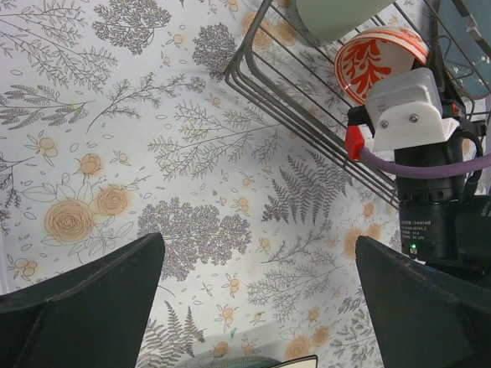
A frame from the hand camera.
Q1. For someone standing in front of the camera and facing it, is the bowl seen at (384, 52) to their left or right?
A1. left

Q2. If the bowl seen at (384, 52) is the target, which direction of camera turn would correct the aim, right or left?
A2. right

